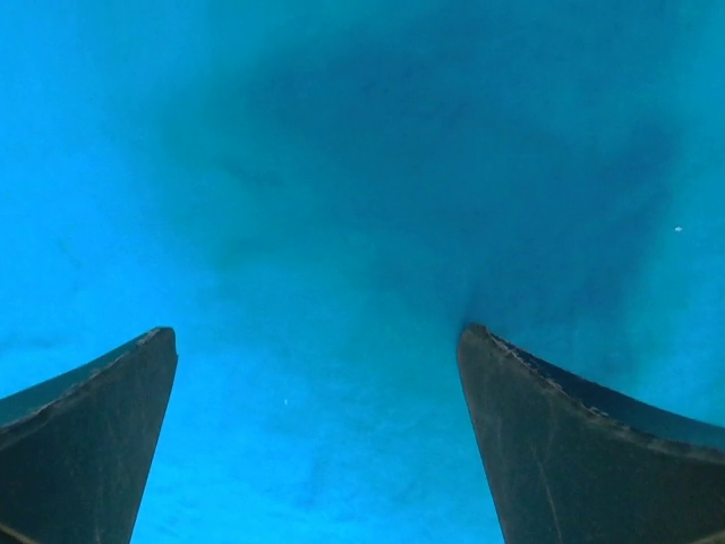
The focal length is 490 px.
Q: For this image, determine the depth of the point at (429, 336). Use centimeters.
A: Approx. 15.3 centimeters
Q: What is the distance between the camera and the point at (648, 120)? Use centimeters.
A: Approx. 11.3 centimeters
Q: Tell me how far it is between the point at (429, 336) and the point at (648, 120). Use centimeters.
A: Approx. 7.9 centimeters
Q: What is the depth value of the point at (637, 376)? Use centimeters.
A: Approx. 14.2 centimeters
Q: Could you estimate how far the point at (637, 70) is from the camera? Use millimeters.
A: Approx. 109 millimeters
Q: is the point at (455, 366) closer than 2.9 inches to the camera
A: No
